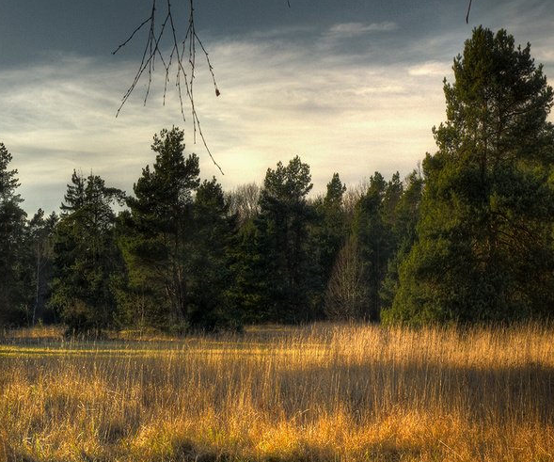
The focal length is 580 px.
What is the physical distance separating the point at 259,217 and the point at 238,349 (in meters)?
27.0

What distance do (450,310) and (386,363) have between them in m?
7.46

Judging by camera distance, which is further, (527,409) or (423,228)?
(423,228)

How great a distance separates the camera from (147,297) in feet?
88.7

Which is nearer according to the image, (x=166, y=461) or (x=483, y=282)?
(x=166, y=461)

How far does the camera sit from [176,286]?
26801 millimetres

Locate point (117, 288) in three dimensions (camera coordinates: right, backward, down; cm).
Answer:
(-783, -2822, 282)

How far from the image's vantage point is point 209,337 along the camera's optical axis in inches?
701

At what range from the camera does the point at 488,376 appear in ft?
28.6

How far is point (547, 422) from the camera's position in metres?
5.47

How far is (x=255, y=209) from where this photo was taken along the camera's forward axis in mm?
47185

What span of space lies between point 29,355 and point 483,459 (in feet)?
30.3

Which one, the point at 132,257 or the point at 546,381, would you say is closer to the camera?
the point at 546,381

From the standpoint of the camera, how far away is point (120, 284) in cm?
2812

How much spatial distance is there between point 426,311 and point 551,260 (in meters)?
3.89

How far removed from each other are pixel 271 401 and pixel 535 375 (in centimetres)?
447

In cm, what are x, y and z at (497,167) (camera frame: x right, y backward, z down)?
(614, -1665, -176)

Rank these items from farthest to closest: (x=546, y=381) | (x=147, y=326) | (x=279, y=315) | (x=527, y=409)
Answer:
(x=279, y=315)
(x=147, y=326)
(x=546, y=381)
(x=527, y=409)

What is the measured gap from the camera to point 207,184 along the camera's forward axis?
30729 mm

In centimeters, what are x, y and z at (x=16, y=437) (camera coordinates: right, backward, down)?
(-237, -514, 187)

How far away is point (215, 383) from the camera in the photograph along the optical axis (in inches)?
291

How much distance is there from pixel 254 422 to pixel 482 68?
47.0 ft

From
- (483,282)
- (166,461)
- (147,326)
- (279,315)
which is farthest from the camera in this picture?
(279,315)
